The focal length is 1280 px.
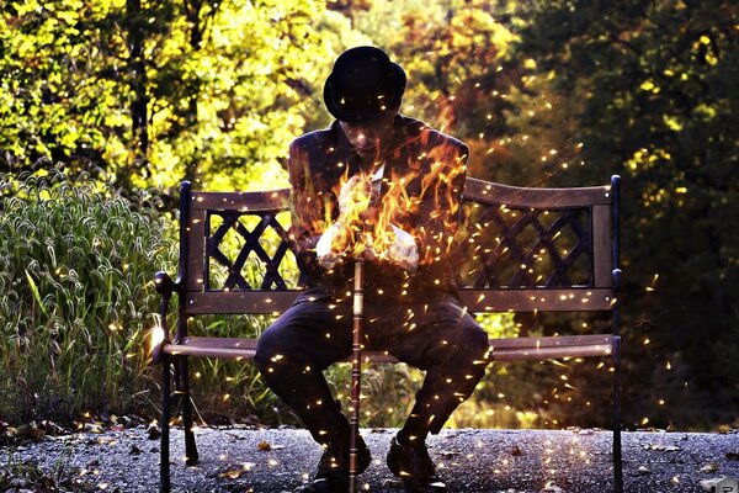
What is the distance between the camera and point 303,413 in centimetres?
469

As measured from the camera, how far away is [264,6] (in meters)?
12.6

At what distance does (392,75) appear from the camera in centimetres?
485

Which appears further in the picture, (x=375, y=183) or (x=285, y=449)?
(x=285, y=449)

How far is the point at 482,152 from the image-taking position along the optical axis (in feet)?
56.4

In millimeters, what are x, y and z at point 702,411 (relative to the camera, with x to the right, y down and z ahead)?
(4599, 2270, 17641)

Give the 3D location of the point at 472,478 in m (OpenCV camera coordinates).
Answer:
(0.44, 0.98, 5.42)

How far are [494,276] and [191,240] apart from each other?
139cm

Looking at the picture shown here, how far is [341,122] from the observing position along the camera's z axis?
5.02m

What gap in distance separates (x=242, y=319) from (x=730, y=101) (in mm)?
13508

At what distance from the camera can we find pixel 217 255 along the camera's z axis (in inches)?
231

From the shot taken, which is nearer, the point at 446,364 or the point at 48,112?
the point at 446,364

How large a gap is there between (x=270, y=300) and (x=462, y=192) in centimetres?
107

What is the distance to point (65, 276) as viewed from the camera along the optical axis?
773 centimetres

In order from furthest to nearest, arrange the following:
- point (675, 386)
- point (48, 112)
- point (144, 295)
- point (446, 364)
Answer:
point (675, 386) > point (48, 112) > point (144, 295) > point (446, 364)

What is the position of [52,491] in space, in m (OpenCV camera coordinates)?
(-1.28, 0.99, 5.17)

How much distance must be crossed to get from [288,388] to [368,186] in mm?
807

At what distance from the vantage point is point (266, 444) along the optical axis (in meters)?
6.15

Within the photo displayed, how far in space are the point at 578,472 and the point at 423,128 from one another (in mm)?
1656

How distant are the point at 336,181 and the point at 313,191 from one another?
99 millimetres

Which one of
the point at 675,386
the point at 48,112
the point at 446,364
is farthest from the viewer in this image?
the point at 675,386

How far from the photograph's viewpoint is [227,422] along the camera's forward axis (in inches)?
300

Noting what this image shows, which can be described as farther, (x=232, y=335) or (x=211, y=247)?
(x=232, y=335)
